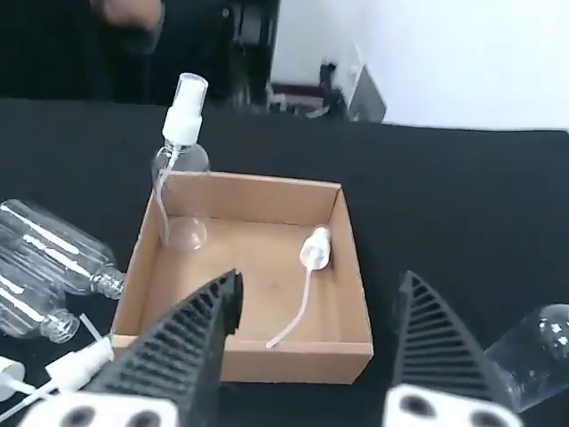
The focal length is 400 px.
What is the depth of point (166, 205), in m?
0.31
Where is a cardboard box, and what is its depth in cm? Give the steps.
Pixel: (293, 361)
Edges: (128, 270), (362, 286)
Apparent span = sqrt((362 - 128)**2 + (286 - 270)**2) = 235 px
Physical span ~ 15.3 cm
Depth = focal length * physical span / apparent span = 400 * 15.3 / 235 = 26.0 cm
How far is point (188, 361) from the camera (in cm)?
8.9
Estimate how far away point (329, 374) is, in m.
0.26
